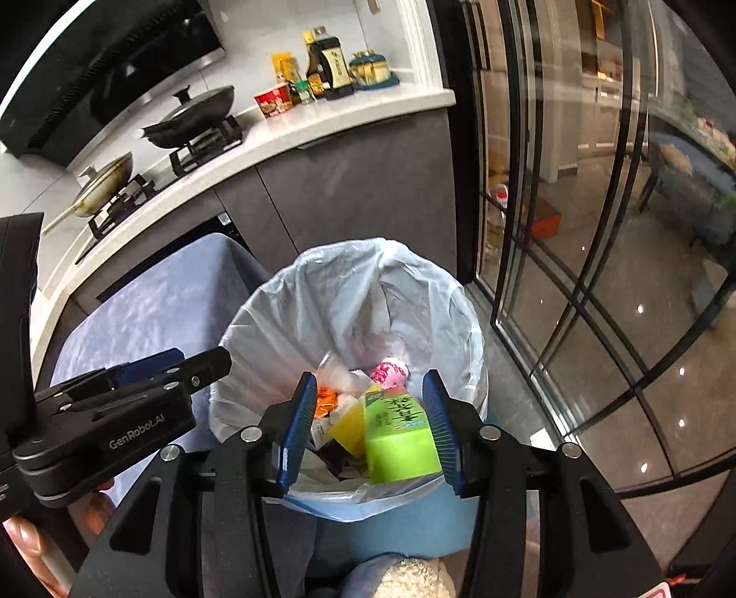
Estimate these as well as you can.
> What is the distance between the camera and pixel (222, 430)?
20 centimetres
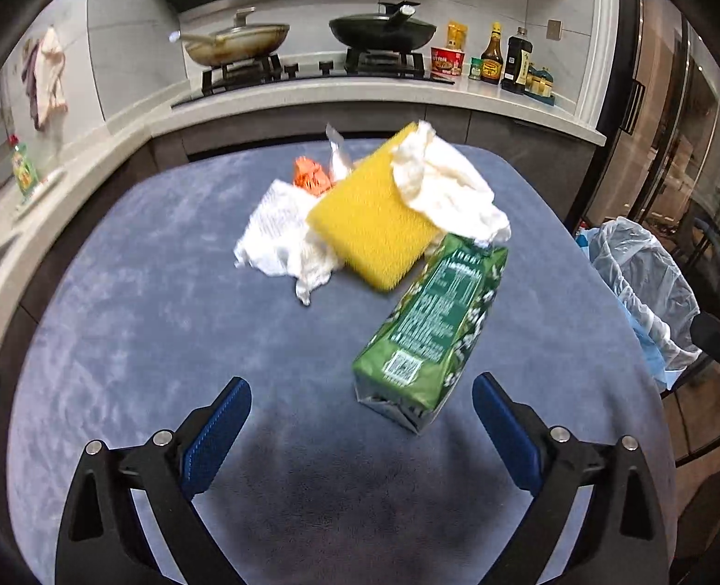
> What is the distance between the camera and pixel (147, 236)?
27 centimetres
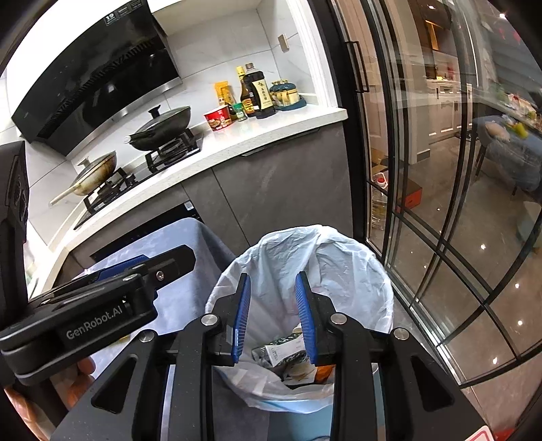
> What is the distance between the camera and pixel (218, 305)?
9 centimetres
